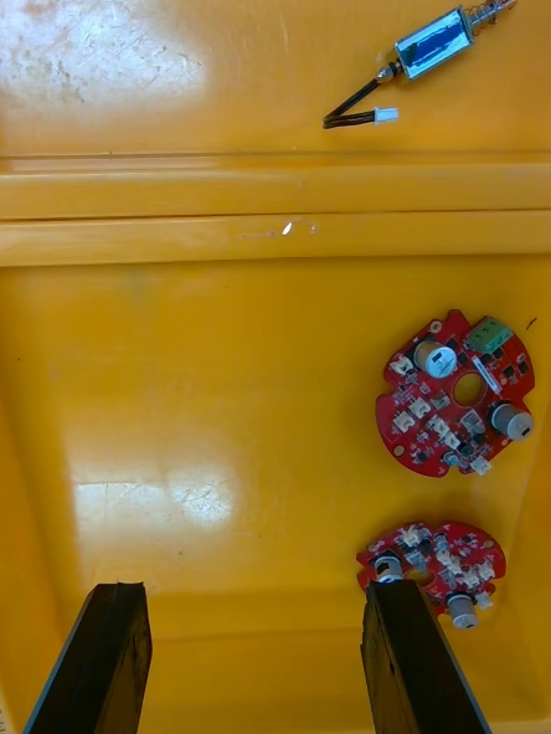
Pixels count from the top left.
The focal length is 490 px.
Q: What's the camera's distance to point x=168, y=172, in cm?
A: Around 16.1 centimeters
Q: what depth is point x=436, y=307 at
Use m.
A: Around 0.252 meters
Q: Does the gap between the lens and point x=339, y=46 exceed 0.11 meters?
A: Yep
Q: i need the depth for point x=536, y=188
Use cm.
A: Around 17.0 centimeters
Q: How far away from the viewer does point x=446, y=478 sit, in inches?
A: Around 11.6 inches
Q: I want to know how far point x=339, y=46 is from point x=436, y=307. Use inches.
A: Around 5.0 inches
